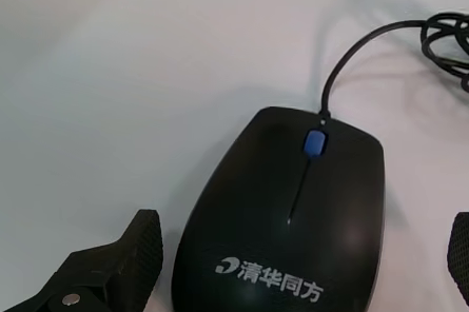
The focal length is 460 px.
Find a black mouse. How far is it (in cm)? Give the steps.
Location: (279, 246)
Endpoints: (185, 230), (373, 289)
Size in the image = sqrt((373 - 185)**2 + (289 - 230)**2) = 197 px
Actual size ~ 6.2 cm
Distance from the camera = focal length * actual size / size in the image = 460 * 6.2 / 197 = 14.5 cm
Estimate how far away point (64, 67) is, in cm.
21.2
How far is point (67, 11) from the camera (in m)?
0.233
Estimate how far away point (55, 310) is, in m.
0.094
